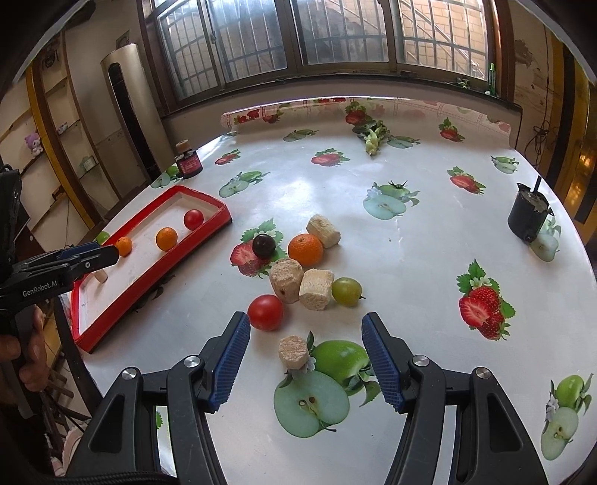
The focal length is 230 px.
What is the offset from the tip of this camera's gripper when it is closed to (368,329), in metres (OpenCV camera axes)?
(0.030, -0.001, -0.023)

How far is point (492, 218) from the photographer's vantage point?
0.828ft

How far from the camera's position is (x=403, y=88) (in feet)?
3.03

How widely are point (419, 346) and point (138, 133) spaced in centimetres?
221.6

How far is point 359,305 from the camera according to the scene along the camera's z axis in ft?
0.68

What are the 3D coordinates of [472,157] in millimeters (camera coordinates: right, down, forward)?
(381, -227, 383)

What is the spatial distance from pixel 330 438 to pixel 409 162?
0.44m

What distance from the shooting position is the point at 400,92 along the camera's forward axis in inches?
37.24

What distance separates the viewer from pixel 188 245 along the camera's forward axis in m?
0.27

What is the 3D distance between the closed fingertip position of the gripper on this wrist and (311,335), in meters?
0.07

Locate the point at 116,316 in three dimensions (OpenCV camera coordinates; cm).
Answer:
(-23.6, 7.5, 20.9)

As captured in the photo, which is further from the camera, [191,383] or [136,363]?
[136,363]

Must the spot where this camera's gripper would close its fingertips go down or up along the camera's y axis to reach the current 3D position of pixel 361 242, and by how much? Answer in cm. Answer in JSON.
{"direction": "up", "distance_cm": 5.4}

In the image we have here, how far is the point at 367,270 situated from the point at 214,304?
0.547 ft

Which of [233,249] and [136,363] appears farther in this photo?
[233,249]

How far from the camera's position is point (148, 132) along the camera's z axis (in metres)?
1.41

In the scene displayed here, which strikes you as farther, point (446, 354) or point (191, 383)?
point (446, 354)

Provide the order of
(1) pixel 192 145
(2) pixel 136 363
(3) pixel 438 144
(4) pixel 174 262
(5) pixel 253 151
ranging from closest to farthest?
1. (2) pixel 136 363
2. (4) pixel 174 262
3. (3) pixel 438 144
4. (5) pixel 253 151
5. (1) pixel 192 145

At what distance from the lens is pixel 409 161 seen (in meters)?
0.38

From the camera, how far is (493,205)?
10.67 inches

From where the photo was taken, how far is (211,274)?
0.855 feet

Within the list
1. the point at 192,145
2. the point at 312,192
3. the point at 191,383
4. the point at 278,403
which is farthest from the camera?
the point at 192,145

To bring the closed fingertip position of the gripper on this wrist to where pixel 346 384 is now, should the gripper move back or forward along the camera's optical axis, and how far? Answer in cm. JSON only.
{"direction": "forward", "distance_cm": 3.2}

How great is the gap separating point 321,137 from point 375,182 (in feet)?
0.86

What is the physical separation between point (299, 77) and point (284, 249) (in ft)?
4.45

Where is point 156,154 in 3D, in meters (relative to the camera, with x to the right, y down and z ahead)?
(-1.303, -0.907, 1.570)

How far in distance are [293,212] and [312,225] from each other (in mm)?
71
